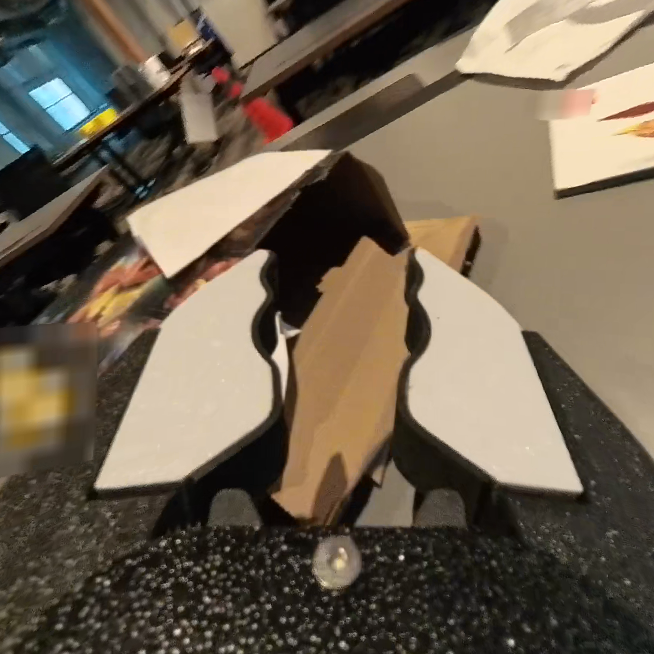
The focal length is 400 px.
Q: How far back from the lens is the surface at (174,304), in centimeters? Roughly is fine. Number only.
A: 26
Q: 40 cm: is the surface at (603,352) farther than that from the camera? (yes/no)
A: No
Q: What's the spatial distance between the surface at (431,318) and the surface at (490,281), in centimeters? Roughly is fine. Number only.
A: 16
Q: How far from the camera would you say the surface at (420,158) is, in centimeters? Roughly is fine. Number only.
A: 37
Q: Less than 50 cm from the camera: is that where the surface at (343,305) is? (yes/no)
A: Yes
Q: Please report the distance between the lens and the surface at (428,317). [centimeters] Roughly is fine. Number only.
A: 9
